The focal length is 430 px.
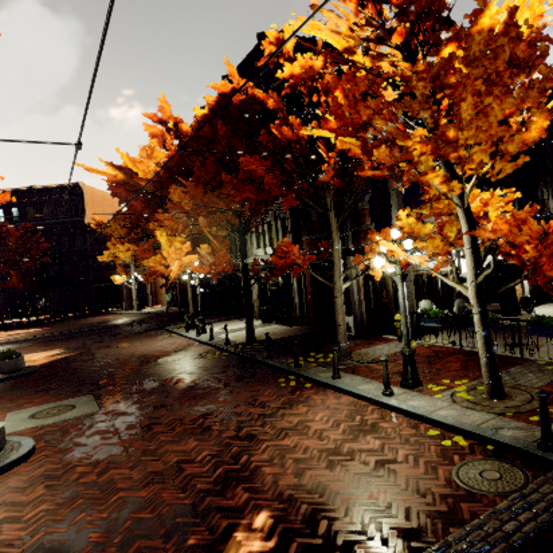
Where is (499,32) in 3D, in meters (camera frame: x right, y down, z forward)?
(3.37, -3.68, 5.99)

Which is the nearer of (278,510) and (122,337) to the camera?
(278,510)

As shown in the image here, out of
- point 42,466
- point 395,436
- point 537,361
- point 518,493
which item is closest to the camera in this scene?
point 518,493

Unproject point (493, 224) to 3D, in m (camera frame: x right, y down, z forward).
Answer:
(3.50, -0.84, 6.58)

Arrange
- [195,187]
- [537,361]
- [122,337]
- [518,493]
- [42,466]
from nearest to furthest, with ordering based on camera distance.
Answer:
[518,493]
[42,466]
[537,361]
[195,187]
[122,337]

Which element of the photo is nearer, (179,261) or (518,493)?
(518,493)

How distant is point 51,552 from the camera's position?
5.87 metres

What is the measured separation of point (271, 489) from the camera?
6561mm

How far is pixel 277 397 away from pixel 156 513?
4794 mm

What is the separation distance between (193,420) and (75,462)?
2.37 metres

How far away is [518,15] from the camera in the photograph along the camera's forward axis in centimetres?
631

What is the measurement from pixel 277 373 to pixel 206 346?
6.90 meters

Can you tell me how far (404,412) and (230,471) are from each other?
3.57m

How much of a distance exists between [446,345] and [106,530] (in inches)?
421

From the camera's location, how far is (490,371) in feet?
27.3

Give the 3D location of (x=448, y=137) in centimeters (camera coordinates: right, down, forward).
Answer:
(290, -234, 683)

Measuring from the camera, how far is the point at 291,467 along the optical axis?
7.13 m

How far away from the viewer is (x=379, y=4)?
7.66 metres

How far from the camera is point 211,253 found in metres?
24.5

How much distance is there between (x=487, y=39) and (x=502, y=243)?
323cm

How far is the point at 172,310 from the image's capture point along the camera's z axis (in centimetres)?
3907

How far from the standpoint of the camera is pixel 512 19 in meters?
6.02

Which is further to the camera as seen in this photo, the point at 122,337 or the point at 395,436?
the point at 122,337
